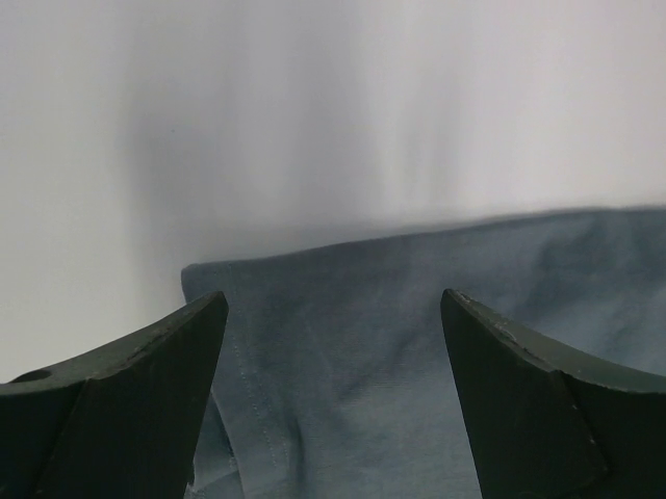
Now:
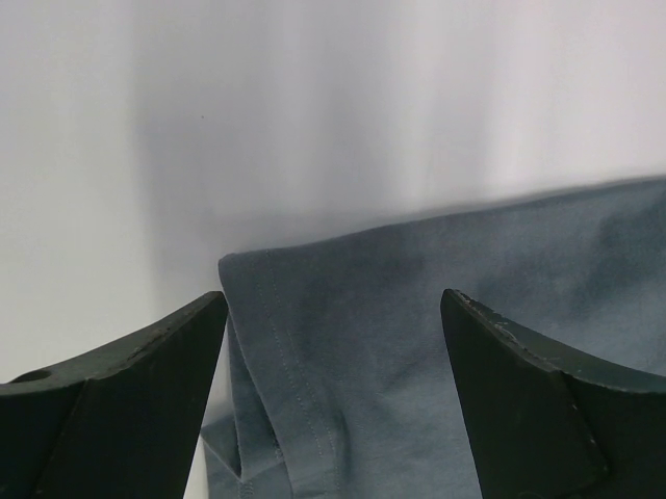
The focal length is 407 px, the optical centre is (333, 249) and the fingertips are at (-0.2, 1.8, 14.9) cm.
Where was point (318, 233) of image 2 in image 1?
[282, 247]
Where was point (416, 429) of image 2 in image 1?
[368, 439]
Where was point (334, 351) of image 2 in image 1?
[291, 362]
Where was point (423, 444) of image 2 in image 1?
[373, 453]
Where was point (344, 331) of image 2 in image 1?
[302, 342]
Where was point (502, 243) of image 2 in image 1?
[452, 263]
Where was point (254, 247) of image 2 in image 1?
[217, 258]
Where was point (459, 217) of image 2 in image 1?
[414, 237]
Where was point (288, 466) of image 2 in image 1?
[242, 475]
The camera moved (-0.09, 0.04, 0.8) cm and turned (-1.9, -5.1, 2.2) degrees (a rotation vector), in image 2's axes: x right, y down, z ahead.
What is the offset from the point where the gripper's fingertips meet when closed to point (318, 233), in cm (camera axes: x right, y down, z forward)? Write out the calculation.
In image 1: (282, 247)
Lens distortion: small
Without the rotation = (282, 247) rotated by (1.9, 5.1, -2.2) degrees = (318, 235)
Shift in y = 235 − 233 = 2 px, too small to triangulate
Estimated depth ≈ 16.7 cm
Right of the camera = (x − centre x) × depth / focal length = (318 − 333) × 16.7 / 407 = -0.6 cm
Down from the camera = (y − centre y) × depth / focal length = (233 − 249) × 16.7 / 407 = -0.7 cm
Offset = (right, down, depth) − fingertips = (-0.6, -0.7, 16.7) − (-0.2, 1.8, 14.9) = (-0.4, -2.5, 1.8) cm
Between the fingers? no
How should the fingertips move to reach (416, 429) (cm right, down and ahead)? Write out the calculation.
In image 1: (368, 439)
Lens distortion: small
Without the rotation = (368, 439) rotated by (1.9, 5.1, -2.2) degrees = (411, 423)
Shift in y = 423 − 429 = -6 px, too small to triangulate
Estimated depth ≈ 17.7 cm
Right of the camera ≈ 3.7 cm
Down from the camera ≈ 8.0 cm
Offset = (right, down, depth) − fingertips = (3.7, 8.0, 17.7) − (-0.2, 1.8, 14.9) = (3.9, 6.2, 2.8) cm
Between the fingers? no
